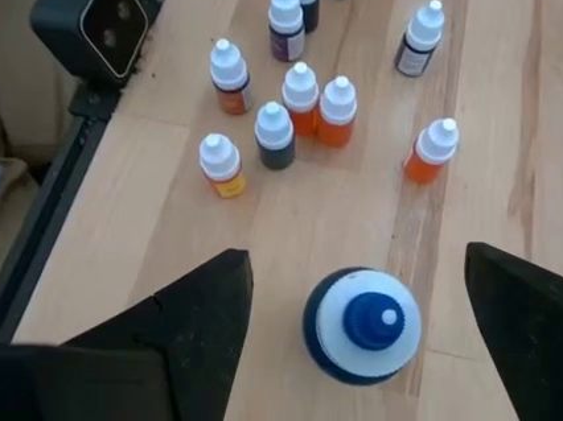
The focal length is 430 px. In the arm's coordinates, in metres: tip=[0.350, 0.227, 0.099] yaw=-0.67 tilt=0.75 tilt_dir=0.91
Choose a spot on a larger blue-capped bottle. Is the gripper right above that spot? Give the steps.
Larger blue-capped bottle: pixel (364, 325)
Spot straight below the gripper: (358, 264)
Offset right in the image ~ 0.000 m
Offset up in the image ~ -0.016 m
Image right, in the arm's axes = (cos(yaw), sin(yaw)) = (cos(-0.67), sin(-0.67)) = (0.784, -0.621)
Image up, in the arm's axes = (-sin(yaw), cos(yaw)) = (0.621, 0.784)
Move = offset right * image right + offset up * image up = 0.000 * (0.784, -0.621) + (-0.016) * (0.621, 0.784) = (-0.010, -0.013) m
Goal = tip + move = (0.350, 0.227) + (-0.010, -0.013) = (0.340, 0.214) m
Length of the move = sqrt((-0.010)**2 + (-0.013)**2) = 0.016 m
Lined up (within 0.02 m)? 0.016 < 0.02, so yes
